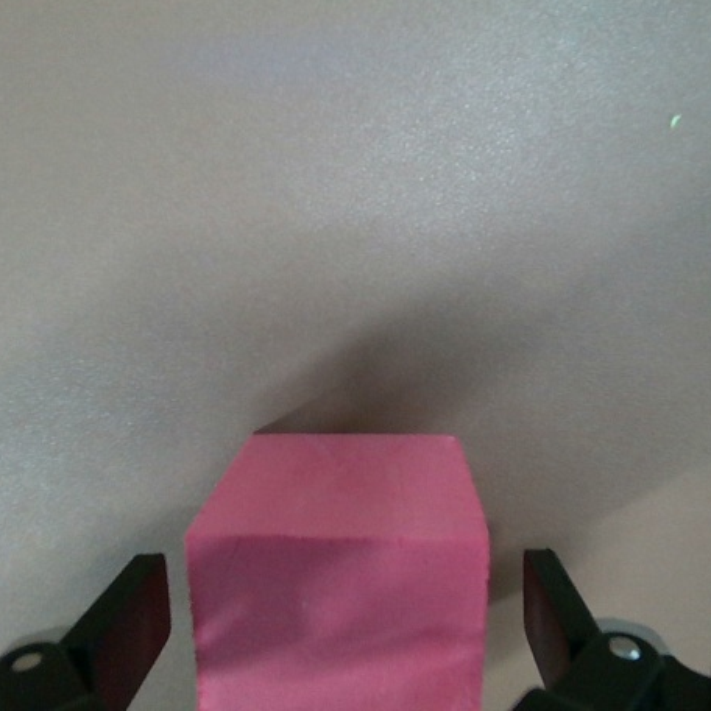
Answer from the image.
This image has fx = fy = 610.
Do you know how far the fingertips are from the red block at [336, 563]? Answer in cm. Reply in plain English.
Measured from the fingertips, the red block at [336, 563] is 4.9 centimeters away.
